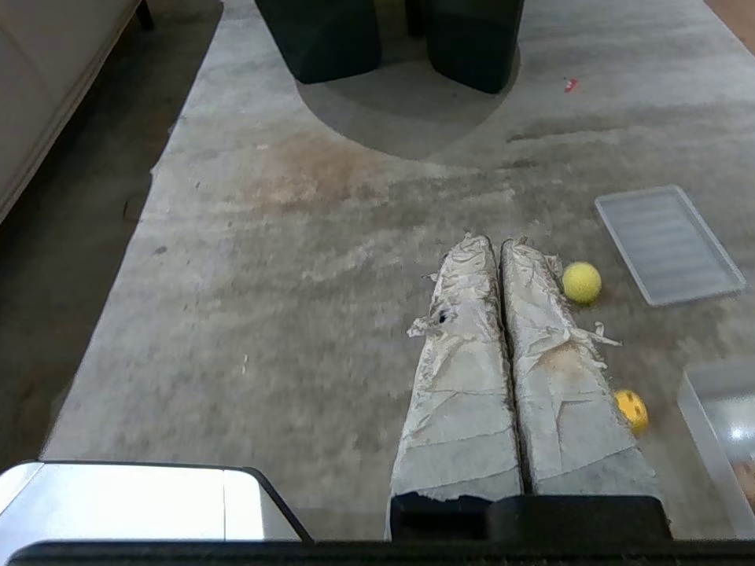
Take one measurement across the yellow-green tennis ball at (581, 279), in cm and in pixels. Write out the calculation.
Actual span ≈ 6.9 cm
Edge pixels: (581, 262), (581, 303)
Apparent span = 303 - 262 = 41 px
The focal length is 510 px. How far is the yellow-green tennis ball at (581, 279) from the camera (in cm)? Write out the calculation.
Distance from the camera = focal length × actual span / apparent span = 510 × 6.9 / 41 = 85.8 cm
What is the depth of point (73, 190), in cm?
112.7
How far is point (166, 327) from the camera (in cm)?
88.7
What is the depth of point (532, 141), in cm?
115.8
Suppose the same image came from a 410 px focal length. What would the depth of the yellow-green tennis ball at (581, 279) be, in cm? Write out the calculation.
Distance from the camera = focal length × actual span / apparent span = 410 × 6.9 / 41 = 69.0 cm
